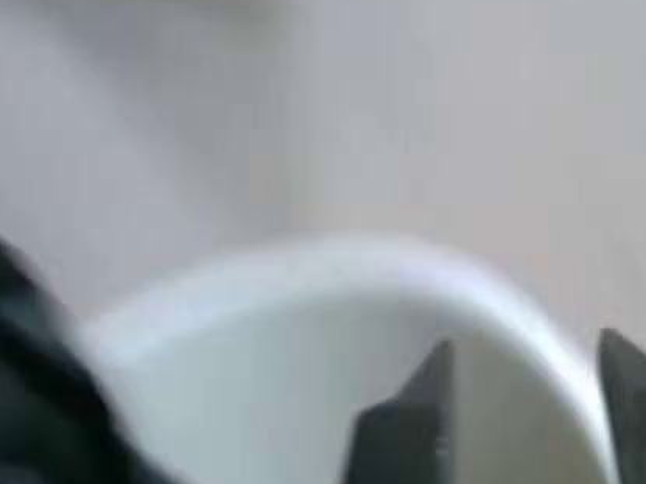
How far is the surface at x=372, y=165 to the surface at x=377, y=16? Give it in millimeters. Tell me briefly.
64 mm or so.
How distant is the surface at x=480, y=8 from the surface at x=22, y=235? Give it in millimeters. Tell me briefly.
Approximately 272 mm.
Checking: how far is the surface at x=480, y=8 from my camera right now? Give it in millimeters. Tell me briefly.
Estimated at 382 mm.
What's the distance from my viewpoint to the surface at x=22, y=235? Give it in millimeters. Tell me briefly.
463 mm, roughly.
I want to know how far the surface at x=129, y=173 is from the camera. Give it in millimeters. Tell me briefly.
About 440 mm from the camera.
Depth of the surface at x=377, y=16 from the viewer? Give it in millimeters. Tell me briefly.
390 mm.
